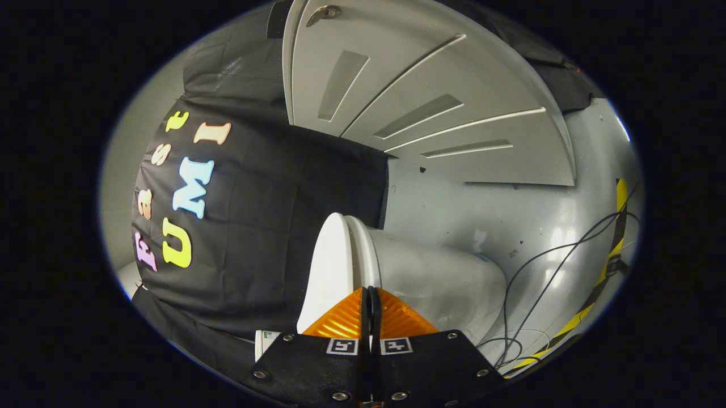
- What is the distance between the camera and the grey panelled door at x=431, y=107 (cm)?
= 18.1
- Any idea how far the black cloth wall at x=256, y=226 is from the grey panelled door at x=431, y=107 (cm)?
= 100.4
- How far back from the glossy grey floor at x=482, y=209 is the black cloth wall at x=256, y=226 along the optical axis (cm)?
= 41.4
- Please give distance of the glossy grey floor at x=482, y=209 from the surface at x=455, y=209. Use cm.
= 10.6
- Say whether the surface at x=425, y=93 sits closer to the lens than the surface at x=374, y=93 does.
= Yep
- How far off is the surface at x=433, y=234 from whoever took this picture (cm)?
= 64.3
- Do you think the surface at x=315, y=89 or the surface at x=358, y=180 is closer to the camera?
= surface at x=315, y=89
- Find the real distance, not the image one, between the surface at x=358, y=180 and the surface at x=503, y=212. Use cm.
= 85.1
